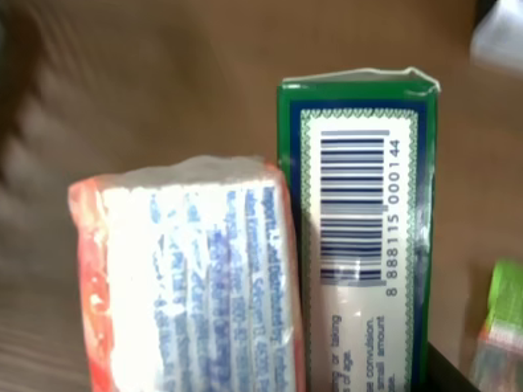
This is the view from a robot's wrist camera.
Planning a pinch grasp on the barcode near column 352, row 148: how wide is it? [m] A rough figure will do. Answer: Approx. 0.01 m
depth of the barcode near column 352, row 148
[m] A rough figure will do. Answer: Approx. 0.07 m
